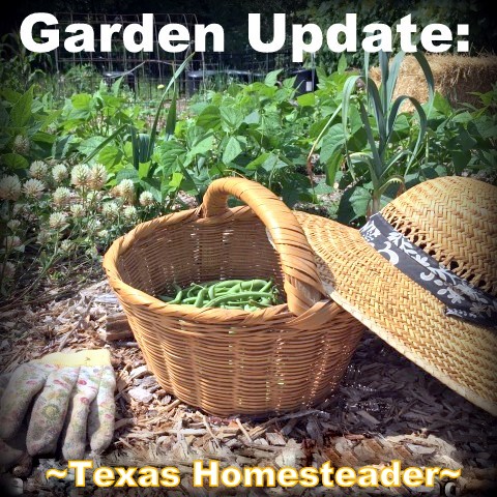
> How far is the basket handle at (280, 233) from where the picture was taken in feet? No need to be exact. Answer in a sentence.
From the look of it, the basket handle at (280, 233) is 4 feet from the camera.
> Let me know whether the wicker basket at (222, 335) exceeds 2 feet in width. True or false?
False.
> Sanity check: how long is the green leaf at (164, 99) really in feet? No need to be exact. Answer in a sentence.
The estimate for the length of the green leaf at (164, 99) is 1 foot.
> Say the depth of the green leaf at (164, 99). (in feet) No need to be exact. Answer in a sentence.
The green leaf at (164, 99) sits 8 feet from the camera.
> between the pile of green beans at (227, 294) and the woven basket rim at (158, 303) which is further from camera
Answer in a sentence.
Of the pile of green beans at (227, 294) and the woven basket rim at (158, 303), the one farther from the camera is the pile of green beans.
